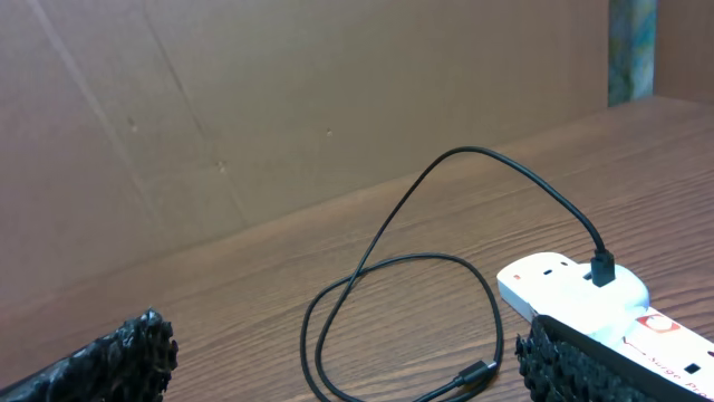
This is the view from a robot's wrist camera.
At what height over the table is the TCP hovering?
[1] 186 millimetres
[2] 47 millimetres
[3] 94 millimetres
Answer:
1
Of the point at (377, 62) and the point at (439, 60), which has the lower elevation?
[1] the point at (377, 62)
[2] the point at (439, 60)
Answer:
2
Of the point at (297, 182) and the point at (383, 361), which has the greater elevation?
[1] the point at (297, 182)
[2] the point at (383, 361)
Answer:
1
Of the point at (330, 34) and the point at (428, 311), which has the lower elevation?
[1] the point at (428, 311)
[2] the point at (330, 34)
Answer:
1
